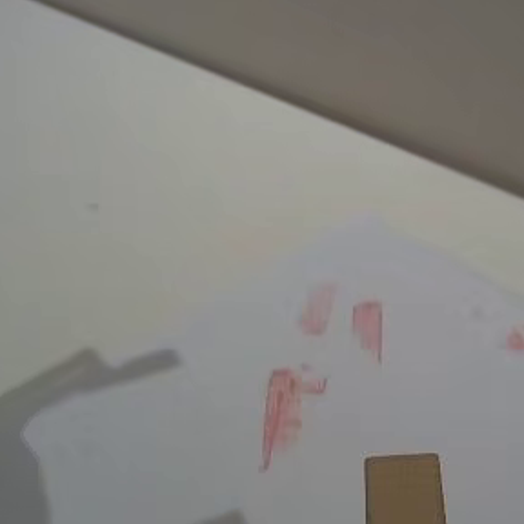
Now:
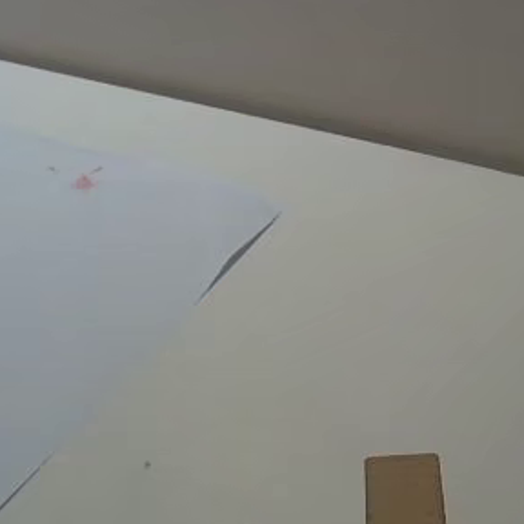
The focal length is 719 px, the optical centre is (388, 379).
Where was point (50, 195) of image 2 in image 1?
[478, 351]
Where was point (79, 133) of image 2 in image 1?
[503, 267]
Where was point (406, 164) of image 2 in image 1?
out of view
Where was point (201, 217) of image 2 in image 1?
out of view
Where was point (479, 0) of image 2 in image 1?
out of view
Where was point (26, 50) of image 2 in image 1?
[442, 147]
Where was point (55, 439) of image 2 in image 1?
out of view
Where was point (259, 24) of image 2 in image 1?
out of view
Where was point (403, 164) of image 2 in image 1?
out of view
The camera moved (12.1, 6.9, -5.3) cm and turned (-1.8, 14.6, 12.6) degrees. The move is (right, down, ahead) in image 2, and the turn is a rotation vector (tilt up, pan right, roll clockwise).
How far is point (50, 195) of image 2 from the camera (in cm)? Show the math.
Match in image 1: (478, 351)
Lens distortion: small
With the camera's turn undone = (478, 351) rotated by (1.8, -14.6, -12.6) degrees = (284, 330)
Disparity in x = 284 - 50 = 234 px
Pixels from centre = 284 - 388 = -104 px
Depth = (focal length * move right - pixels from centre * move ahead) / disparity = (719 * 12.1 - (-104) * (-5.3)) / 234 = (8699.9 - 551.2) / 234 = 8148.7 / 234 = 34.8 cm
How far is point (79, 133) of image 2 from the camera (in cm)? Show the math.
Match in image 1: (503, 267)
Lens distortion: small
With the camera's turn undone = (503, 267) rotated by (1.8, -14.6, -12.6) degrees = (290, 242)
Disparity in x = 290 - 79 = 211 px
Pixels from centre = 290 - 388 = -98 px
Depth = (focal length * move right - pixels from centre * move ahead) / disparity = (719 * 12.1 - (-98) * (-5.3)) / 211 = (8699.9 - 519.4) / 211 = 8180.5 / 211 = 38.8 cm
